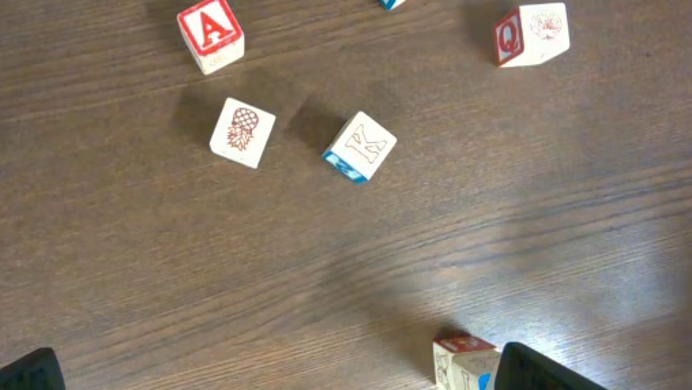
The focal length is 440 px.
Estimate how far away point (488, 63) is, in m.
0.31
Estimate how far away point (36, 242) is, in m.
0.28
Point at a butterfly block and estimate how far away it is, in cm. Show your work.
Pixel: (210, 29)
Edges: (197, 4), (228, 65)
Apparent size = sqrt((228 - 197)**2 + (65 - 4)**2) = 68 px
Actual size ~ 4.0 cm
Depth = focal length * actual size / apparent size = 440 * 4.0 / 68 = 25.9 cm
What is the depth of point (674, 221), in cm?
31.7
